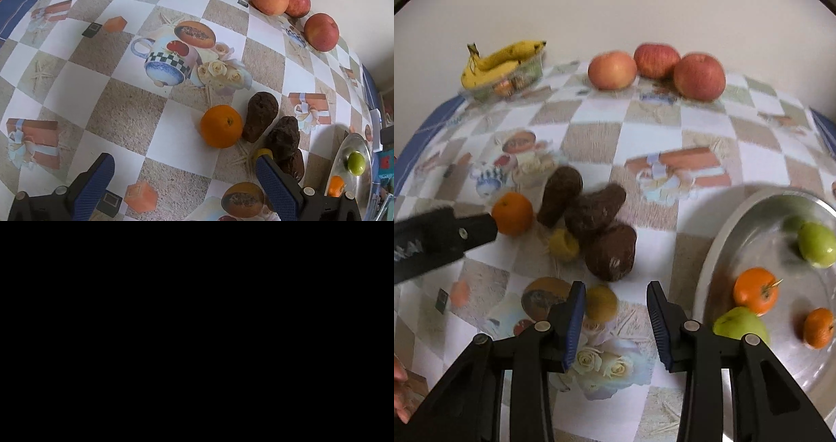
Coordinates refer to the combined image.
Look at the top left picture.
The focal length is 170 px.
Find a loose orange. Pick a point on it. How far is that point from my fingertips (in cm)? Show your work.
Where the fingertips would meet: pixel (183, 148), depth ≈ 13.1 cm
Loose orange: pixel (221, 126), depth ≈ 13.7 cm
Ahead = object depth - fingertip depth = 13.7 - 13.1 = 0.6 cm
Right of the fingertips ≈ 3.2 cm
Down from the fingertips ≈ -1.7 cm
Distance = sqrt(ahead^2 + right^2 + down^2) = sqrt(0.6^2 + 3.2^2 + (-1.7)^2) = 3.7 cm
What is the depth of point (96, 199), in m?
0.08
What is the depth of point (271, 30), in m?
0.23
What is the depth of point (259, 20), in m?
0.23
